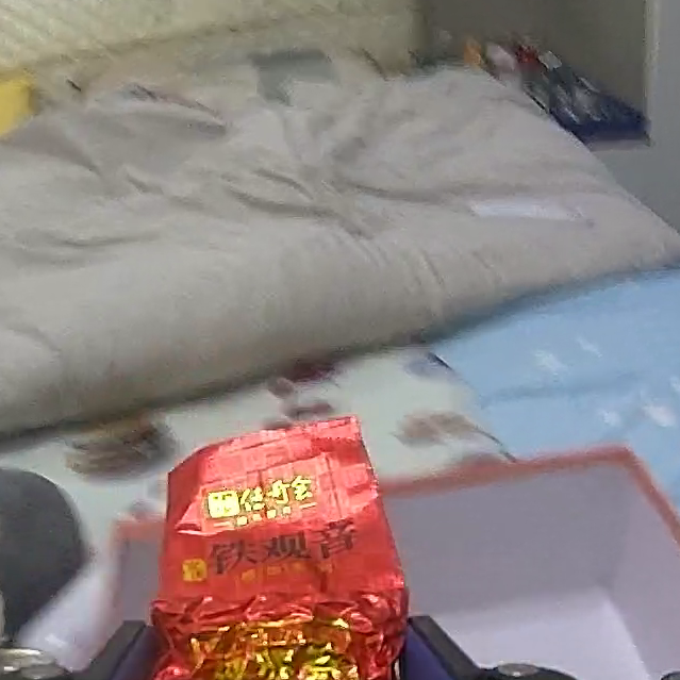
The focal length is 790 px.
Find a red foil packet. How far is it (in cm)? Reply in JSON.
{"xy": [282, 600], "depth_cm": 14.7}
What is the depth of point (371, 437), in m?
0.669
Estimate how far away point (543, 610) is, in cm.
49.7
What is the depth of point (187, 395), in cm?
74.8
